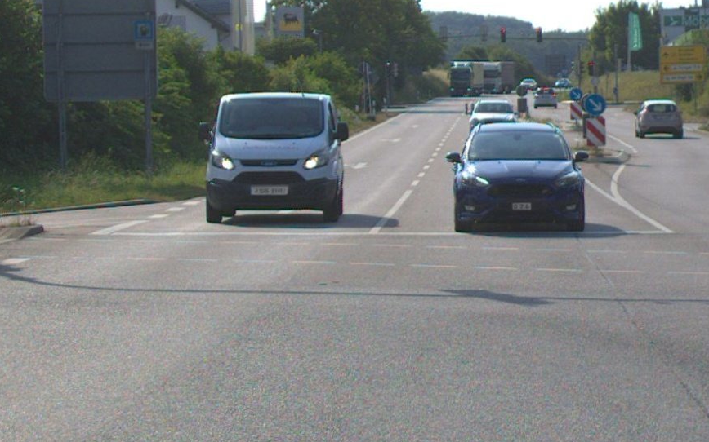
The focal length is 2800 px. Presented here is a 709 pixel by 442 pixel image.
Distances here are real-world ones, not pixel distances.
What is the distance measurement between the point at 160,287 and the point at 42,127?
39.3 metres

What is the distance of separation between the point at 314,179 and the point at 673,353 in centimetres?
2269

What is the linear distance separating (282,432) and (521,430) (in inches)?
47.7

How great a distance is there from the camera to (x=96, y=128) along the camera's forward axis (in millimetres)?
68379

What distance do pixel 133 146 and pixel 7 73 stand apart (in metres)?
10.6

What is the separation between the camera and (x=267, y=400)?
15.8 metres

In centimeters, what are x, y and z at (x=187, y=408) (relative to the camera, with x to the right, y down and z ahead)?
(-91, 101, 1533)

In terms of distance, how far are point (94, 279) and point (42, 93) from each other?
38.0 meters

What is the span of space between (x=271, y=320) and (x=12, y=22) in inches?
1686

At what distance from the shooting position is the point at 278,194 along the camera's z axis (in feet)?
136

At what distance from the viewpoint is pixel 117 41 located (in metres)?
61.7

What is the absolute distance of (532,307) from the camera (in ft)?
76.8

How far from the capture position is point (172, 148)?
71.0 m

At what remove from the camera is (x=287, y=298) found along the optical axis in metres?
24.7

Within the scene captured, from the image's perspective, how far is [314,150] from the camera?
41398mm

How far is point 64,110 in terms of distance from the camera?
213 ft

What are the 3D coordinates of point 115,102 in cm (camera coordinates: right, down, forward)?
(-596, -295, 7020)

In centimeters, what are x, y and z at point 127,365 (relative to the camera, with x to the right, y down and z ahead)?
(-146, 92, 1807)
